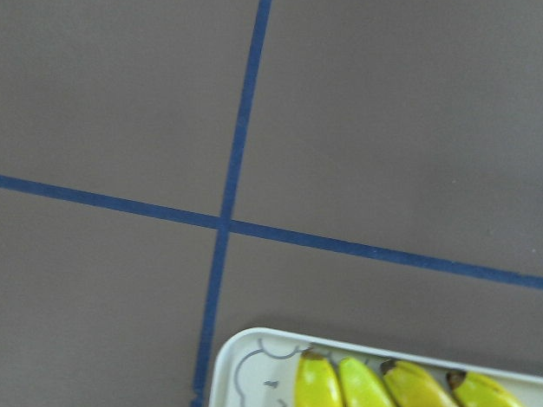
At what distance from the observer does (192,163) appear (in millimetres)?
325

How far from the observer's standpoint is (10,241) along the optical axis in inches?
12.74

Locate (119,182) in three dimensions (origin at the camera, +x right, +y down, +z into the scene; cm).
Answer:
(-12.2, -1.7, 32.5)

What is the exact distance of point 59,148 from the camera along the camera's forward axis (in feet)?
1.072

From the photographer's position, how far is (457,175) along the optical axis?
0.321 meters

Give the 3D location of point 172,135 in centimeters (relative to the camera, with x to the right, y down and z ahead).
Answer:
(-8.0, -5.5, 32.6)

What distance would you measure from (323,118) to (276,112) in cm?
3.8

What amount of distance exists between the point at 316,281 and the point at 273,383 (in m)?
0.085

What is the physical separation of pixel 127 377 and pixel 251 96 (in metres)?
0.244

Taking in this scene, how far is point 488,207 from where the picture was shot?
320mm

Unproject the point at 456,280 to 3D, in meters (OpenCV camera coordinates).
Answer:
(0.146, 0.061, 0.317)

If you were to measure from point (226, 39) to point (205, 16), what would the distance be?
2.7cm

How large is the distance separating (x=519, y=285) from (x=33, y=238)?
1.273 feet

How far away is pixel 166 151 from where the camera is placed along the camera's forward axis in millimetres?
325

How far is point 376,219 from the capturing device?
1.052 feet

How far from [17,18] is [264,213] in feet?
0.856

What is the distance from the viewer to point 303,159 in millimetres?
324

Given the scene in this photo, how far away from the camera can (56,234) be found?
32.3 centimetres
